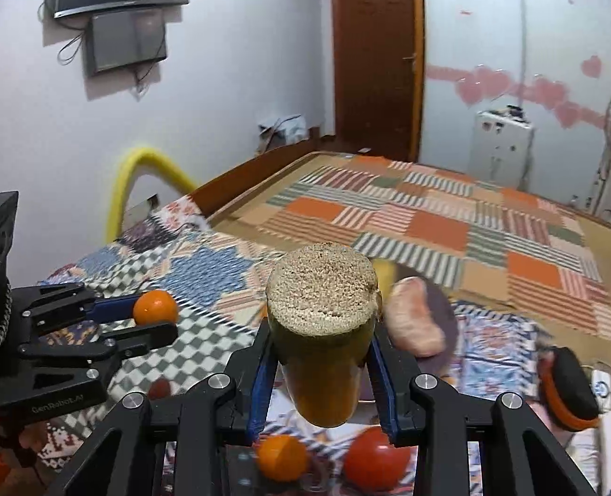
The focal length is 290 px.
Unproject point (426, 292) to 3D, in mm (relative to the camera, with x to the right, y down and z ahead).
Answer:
(131, 48, 295)

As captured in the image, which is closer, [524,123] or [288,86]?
[524,123]

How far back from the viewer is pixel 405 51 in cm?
201.8

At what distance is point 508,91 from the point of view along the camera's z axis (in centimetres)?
135.9

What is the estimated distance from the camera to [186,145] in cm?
143.2

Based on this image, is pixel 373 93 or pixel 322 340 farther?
pixel 373 93

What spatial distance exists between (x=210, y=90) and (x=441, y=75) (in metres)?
1.50

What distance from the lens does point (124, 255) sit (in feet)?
1.87

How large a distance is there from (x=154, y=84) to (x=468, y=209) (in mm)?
1484

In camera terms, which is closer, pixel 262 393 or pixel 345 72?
pixel 262 393

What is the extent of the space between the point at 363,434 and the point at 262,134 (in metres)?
2.05

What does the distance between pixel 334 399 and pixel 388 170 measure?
118.8 cm

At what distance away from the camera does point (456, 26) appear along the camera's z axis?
4.296 ft

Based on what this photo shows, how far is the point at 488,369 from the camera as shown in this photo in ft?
0.75

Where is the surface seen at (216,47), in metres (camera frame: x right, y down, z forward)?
(-0.537, -1.183, 1.364)

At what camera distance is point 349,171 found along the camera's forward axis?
117.8cm

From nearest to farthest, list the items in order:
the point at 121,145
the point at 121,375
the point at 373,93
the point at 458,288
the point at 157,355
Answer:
the point at 121,375, the point at 157,355, the point at 458,288, the point at 121,145, the point at 373,93

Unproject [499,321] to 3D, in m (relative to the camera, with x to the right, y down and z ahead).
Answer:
(0.225, 0.084, 0.276)

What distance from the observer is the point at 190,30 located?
1.16 meters

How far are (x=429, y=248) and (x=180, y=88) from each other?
1.41 m

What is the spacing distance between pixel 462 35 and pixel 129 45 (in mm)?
1925

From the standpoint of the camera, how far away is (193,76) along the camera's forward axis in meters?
1.31

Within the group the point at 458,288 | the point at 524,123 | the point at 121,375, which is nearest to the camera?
the point at 121,375
